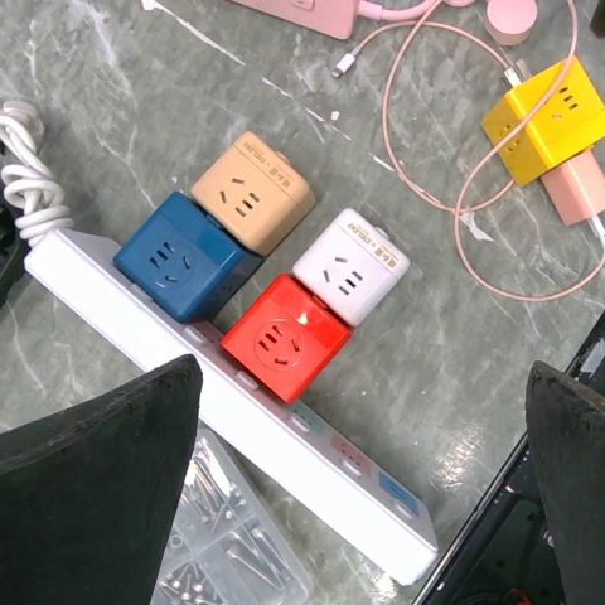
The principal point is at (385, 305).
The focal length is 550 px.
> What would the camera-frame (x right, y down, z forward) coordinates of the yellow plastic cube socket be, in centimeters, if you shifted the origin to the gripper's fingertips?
12.9, -13.9, 21.1
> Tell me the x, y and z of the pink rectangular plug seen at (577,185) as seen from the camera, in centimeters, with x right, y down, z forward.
13.1, -8.2, 37.1
